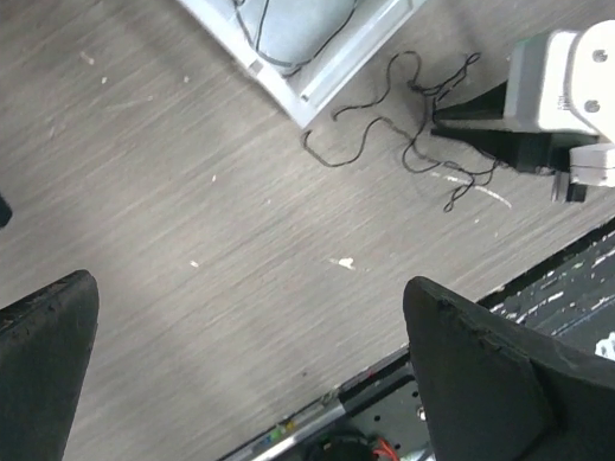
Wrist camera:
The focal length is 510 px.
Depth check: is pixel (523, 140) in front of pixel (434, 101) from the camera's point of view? yep
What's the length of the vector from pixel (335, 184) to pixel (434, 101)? around 96mm
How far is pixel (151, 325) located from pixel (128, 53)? around 207mm
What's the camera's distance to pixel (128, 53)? around 334mm
